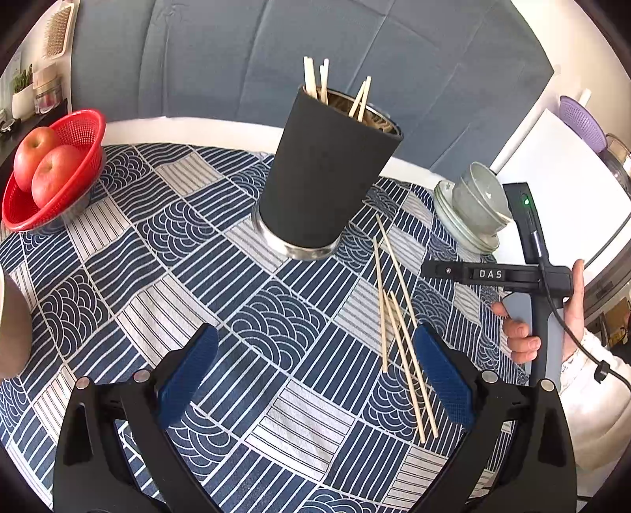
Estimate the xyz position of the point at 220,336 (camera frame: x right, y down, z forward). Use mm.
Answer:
(-81, 69, 191)

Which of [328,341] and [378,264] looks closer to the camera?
[328,341]

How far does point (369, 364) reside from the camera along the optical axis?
0.749 ft

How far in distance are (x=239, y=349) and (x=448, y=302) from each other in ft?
1.00

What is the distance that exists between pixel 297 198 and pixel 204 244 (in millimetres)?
110

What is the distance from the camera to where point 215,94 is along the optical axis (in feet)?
1.15

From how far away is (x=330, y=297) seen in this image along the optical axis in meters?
0.26

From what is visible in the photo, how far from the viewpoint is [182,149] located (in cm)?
31.0

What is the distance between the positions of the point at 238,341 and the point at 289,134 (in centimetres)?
18.8

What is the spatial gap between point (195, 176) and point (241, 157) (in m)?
0.09

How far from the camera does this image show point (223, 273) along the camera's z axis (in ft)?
0.76

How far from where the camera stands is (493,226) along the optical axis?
39.5 centimetres

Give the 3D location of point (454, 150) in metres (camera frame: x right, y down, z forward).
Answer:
(0.407, -0.308, 0.574)

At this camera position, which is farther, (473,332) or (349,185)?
(473,332)

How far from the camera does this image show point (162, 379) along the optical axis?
0.07 m

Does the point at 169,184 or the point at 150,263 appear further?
the point at 169,184

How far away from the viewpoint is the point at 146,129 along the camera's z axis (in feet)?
1.12
